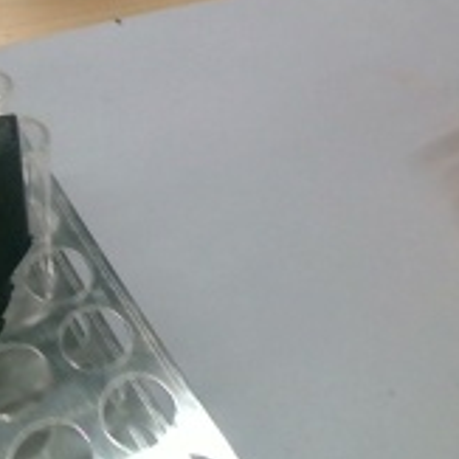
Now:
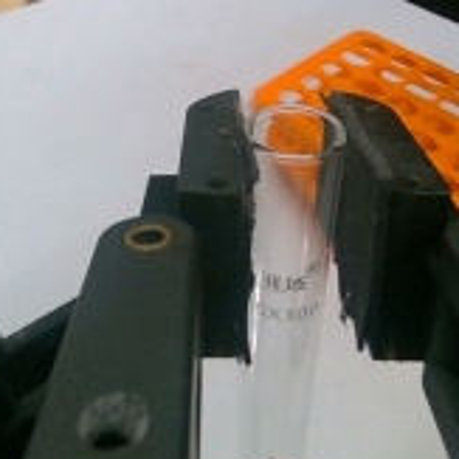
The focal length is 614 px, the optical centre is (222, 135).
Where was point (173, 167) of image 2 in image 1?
[397, 184]
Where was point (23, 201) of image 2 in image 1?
[256, 194]
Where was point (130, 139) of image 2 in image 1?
[353, 147]
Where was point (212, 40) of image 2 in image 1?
[425, 55]
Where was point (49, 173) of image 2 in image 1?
[278, 169]
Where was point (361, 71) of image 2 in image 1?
out of view
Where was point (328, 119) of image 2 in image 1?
moved
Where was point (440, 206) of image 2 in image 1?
on the gripper
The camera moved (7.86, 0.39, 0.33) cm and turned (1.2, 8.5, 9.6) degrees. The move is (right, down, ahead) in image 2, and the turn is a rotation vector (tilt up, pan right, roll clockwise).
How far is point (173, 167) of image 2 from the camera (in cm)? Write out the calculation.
In image 1: (397, 184)
Lens distortion: small
Corrected for the turn = (397, 184) rotated by (-1.2, -8.5, -9.6) degrees = (309, 174)
Parallax in x = 309 - 173 = 136 px
Pixels from centre = 309 - 222 = 87 px
Depth = (focal length * move right - pixels from centre * move ahead) / parallax = (614 * 7.86 - 87 * 0.33) / 136 = (4826.04 - 28.71) / 136 = 4797.33 / 136 = 35.3 cm
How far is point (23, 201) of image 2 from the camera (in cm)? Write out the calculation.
In image 1: (256, 194)
Lens distortion: small
Corrected for the turn = (256, 194) rotated by (-1.2, -8.5, -9.6) degrees = (176, 208)
Parallax in x = 176 - 23 = 153 px
Pixels from centre = 176 - 222 = -46 px
Depth = (focal length * move right - pixels from centre * move ahead) / parallax = (614 * 7.86 - (-46) * 0.33) / 153 = (4826.04 - (-15.18)) / 153 = 4841.22 / 153 = 31.6 cm
